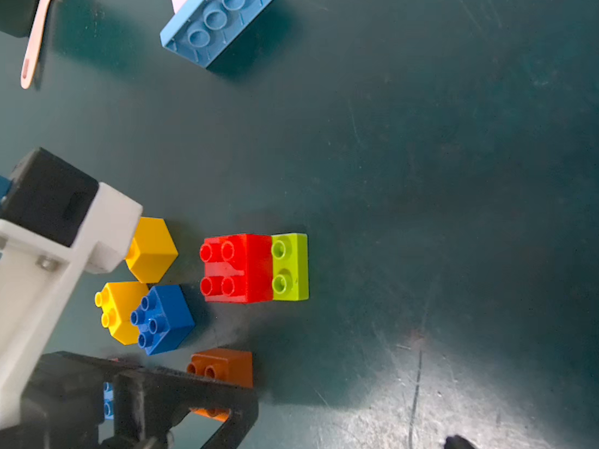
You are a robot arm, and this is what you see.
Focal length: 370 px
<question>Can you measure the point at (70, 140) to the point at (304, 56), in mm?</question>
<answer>About 283 millimetres.</answer>
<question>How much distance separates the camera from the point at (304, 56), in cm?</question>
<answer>About 20.4 centimetres.</answer>
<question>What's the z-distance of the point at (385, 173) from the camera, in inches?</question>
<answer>About 6.7 inches.</answer>
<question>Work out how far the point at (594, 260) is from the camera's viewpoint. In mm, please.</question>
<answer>About 125 millimetres.</answer>
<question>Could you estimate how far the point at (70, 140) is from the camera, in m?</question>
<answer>About 0.367 metres.</answer>
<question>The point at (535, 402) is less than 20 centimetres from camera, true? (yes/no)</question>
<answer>Yes.</answer>
